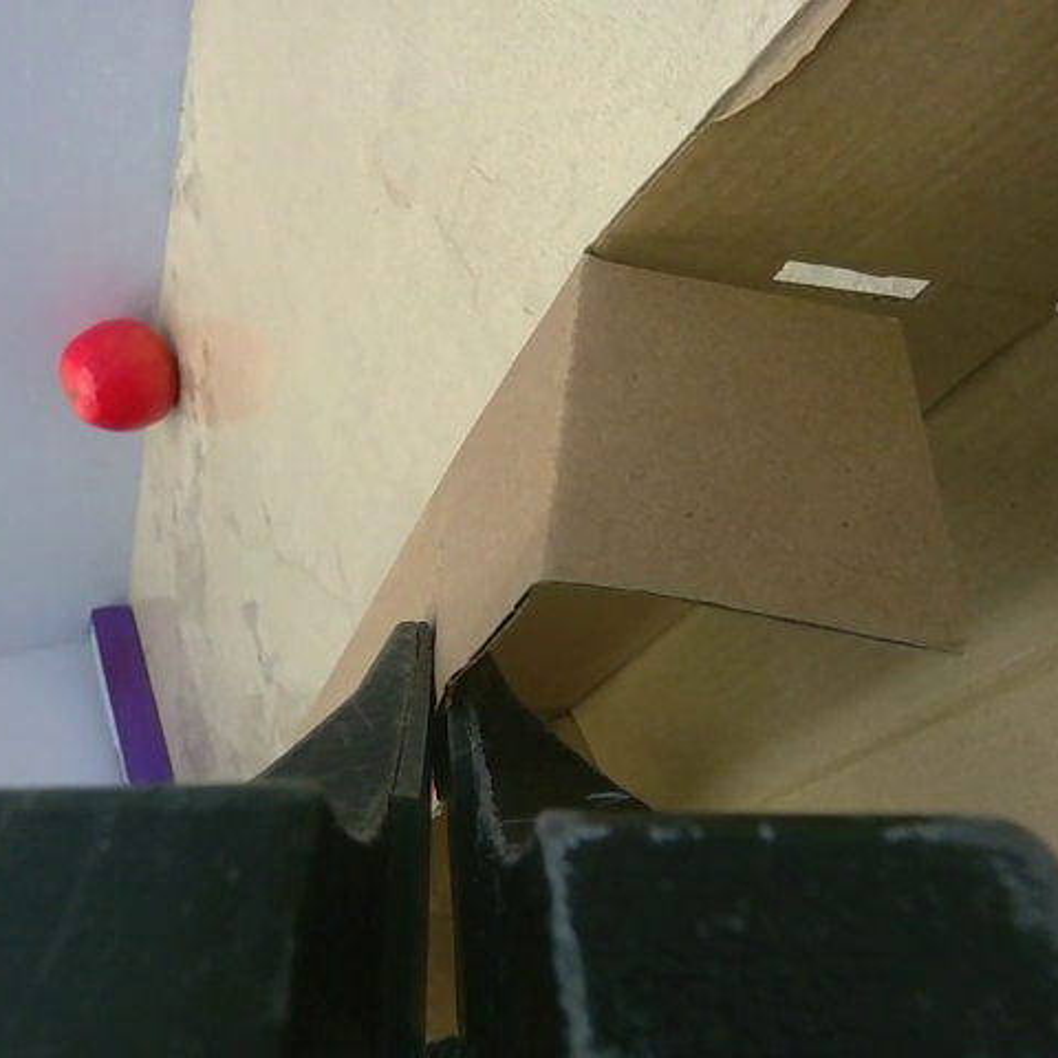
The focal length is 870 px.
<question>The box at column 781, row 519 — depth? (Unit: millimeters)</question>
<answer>Roughly 98 millimeters.</answer>
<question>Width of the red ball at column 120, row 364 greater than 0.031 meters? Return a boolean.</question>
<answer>True</answer>
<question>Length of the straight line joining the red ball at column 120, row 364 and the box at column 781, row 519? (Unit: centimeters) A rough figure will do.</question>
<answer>Roughly 56 centimeters.</answer>
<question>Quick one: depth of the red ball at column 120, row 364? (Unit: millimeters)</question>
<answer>Roughly 579 millimeters.</answer>
